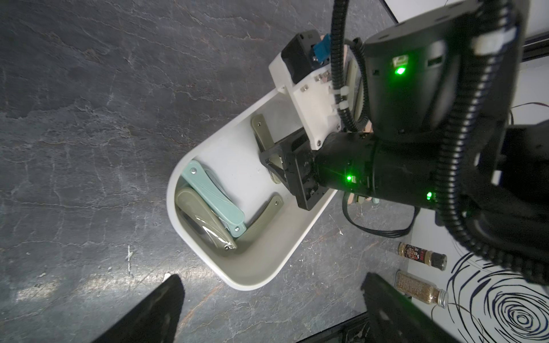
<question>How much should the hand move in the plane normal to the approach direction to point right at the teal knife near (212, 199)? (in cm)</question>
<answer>6.9 left, 3.8 down</answer>
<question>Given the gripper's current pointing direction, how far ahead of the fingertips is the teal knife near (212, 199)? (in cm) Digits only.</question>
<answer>12.4</answer>
